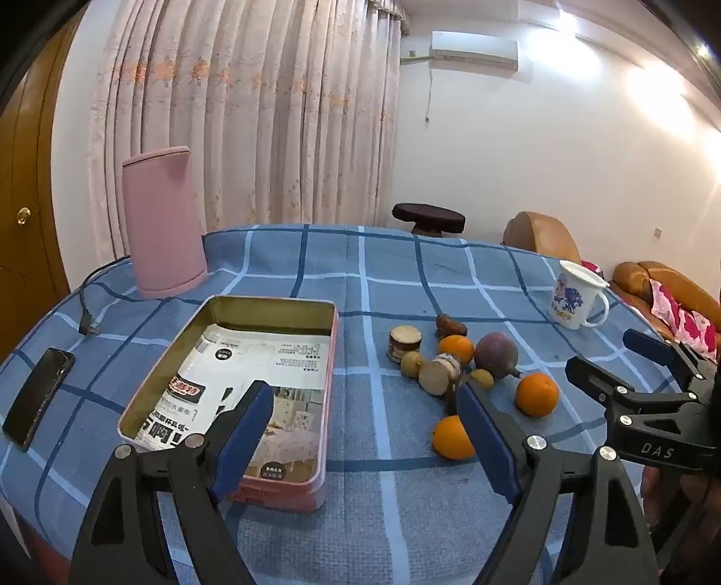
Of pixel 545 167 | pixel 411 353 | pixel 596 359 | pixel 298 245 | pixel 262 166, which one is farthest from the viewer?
pixel 545 167

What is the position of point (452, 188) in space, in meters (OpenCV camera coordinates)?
(0.847, -1.158, 2.368)

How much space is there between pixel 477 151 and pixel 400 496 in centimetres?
272.5

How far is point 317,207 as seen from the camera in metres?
1.676

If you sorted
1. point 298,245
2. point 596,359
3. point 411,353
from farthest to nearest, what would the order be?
point 298,245 > point 596,359 > point 411,353

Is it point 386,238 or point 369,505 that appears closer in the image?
point 369,505

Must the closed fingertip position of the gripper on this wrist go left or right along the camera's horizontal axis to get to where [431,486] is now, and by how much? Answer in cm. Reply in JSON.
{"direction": "right", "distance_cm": 5.0}

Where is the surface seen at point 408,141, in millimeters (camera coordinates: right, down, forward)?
(436, -1616, 2275)

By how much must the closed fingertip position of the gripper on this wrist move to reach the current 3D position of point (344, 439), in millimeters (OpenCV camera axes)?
(-15, 67, 70)

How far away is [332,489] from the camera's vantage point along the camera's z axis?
0.535 feet

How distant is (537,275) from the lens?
489 mm

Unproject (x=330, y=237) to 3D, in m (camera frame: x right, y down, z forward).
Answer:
(-0.060, -0.131, 0.489)

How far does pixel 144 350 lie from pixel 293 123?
4.533 ft

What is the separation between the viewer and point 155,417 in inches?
6.68

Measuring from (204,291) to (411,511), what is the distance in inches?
15.31

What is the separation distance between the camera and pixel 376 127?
196.4 centimetres

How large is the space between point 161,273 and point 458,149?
2.618 metres

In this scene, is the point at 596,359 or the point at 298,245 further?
the point at 298,245

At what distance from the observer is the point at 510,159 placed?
2.012m

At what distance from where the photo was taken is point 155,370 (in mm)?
176

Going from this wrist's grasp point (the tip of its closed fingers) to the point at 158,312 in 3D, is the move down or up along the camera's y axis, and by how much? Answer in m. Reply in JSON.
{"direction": "up", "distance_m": 0.032}

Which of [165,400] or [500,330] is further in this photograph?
[500,330]

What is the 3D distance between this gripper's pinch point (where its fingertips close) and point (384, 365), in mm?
152

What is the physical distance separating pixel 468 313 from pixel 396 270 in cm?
14.8

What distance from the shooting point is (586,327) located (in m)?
0.382

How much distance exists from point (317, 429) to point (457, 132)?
2723mm

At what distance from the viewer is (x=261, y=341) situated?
0.293 metres
